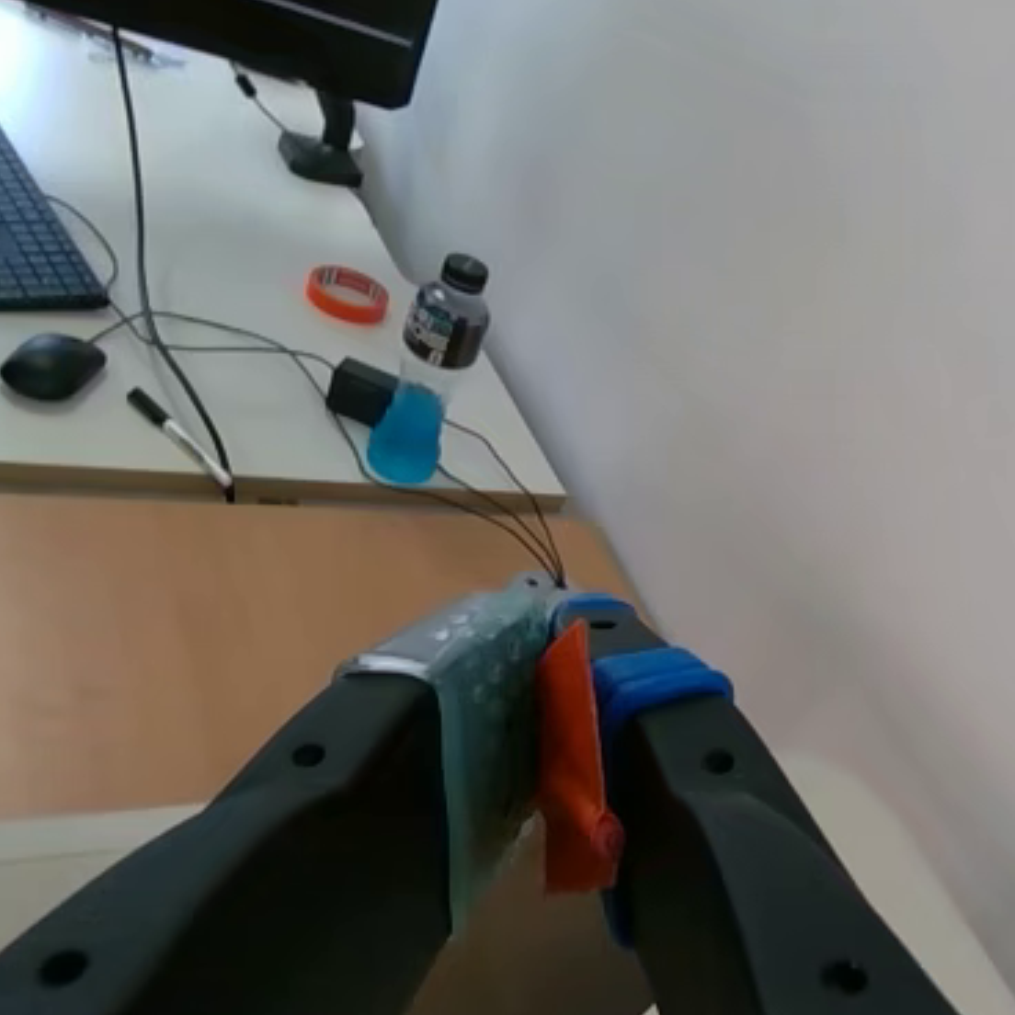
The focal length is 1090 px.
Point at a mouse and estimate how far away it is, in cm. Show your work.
Pixel: (48, 368)
Opposite edges: (22, 396), (79, 340)
Span in the image = √((79 − 22)² + (396 − 340)²) = 80 px
Real span ≈ 7.0 cm
Depth = focal length × real span ÷ span in the image = 1090 × 7.0 ÷ 80 = 95.4 cm
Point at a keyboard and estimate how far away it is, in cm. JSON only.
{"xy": [17, 263], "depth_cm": 100.1}
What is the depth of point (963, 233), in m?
0.74
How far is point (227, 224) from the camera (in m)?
1.23
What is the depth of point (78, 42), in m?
1.42
